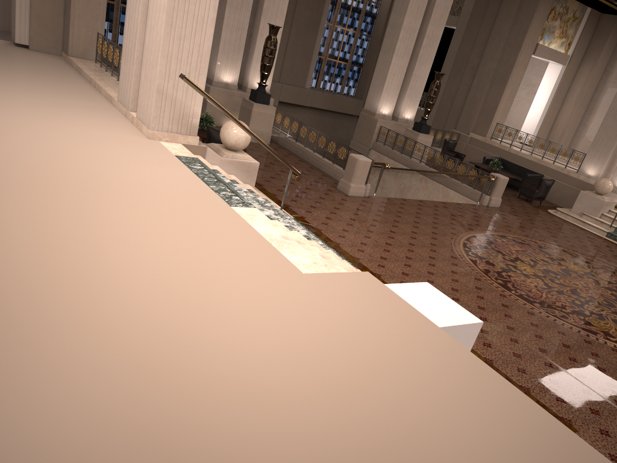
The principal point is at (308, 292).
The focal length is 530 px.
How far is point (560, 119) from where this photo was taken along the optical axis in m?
22.2

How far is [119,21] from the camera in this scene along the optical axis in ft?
61.5

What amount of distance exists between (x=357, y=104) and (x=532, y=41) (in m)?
8.28

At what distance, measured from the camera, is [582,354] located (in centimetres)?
716

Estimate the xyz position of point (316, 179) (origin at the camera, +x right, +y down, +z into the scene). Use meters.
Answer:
(0.18, -2.53, 11.94)

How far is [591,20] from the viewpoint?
20.5 m

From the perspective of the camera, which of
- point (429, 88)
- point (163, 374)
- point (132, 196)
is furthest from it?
point (429, 88)

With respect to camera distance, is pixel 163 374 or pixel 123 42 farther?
pixel 123 42

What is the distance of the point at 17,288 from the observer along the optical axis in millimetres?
3365

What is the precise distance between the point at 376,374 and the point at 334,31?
22995mm

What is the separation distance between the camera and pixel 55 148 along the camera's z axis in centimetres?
607

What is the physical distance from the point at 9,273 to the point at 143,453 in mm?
1825

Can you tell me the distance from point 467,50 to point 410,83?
14.6 feet

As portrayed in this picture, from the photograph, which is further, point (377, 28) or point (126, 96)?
point (377, 28)

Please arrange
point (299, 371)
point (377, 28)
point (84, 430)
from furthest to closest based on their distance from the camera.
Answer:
point (377, 28) > point (299, 371) > point (84, 430)

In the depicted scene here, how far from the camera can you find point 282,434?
110 inches

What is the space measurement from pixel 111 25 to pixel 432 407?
65.2ft

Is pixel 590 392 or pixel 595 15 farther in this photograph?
pixel 595 15

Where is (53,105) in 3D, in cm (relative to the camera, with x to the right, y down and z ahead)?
(-375, -276, 781)

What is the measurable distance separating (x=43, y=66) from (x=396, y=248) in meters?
7.68

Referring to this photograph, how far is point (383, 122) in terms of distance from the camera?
57.0 ft

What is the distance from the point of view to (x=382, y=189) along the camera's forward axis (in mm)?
17236

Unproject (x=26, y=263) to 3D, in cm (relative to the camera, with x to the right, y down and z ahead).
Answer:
(-195, -20, 366)
